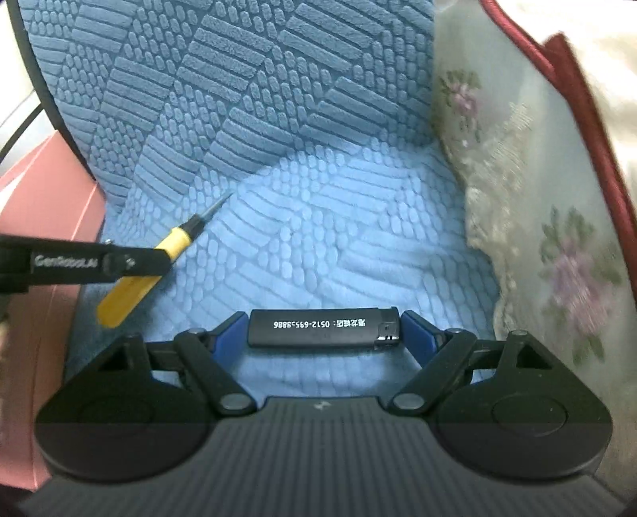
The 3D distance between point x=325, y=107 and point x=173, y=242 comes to 6.5 in.
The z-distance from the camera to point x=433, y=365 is 2.8 in.
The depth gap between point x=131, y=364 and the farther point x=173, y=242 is 5.3 in.
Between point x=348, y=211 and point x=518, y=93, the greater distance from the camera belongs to point x=348, y=211.
